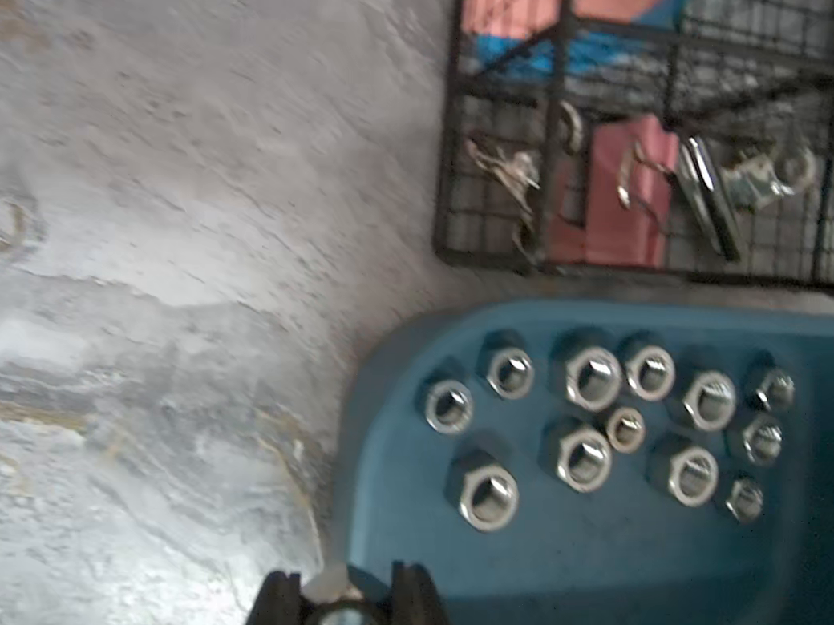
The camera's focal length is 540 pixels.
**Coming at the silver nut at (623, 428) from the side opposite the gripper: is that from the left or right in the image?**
Right.

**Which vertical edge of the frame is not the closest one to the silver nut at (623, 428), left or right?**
Left.

